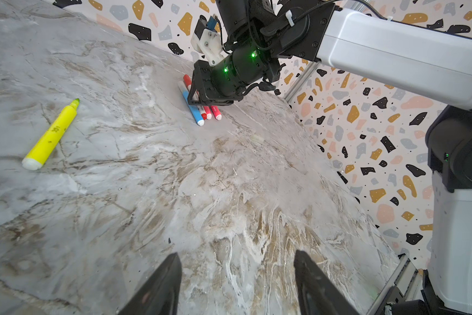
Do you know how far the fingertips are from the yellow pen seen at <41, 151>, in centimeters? 25.6 cm
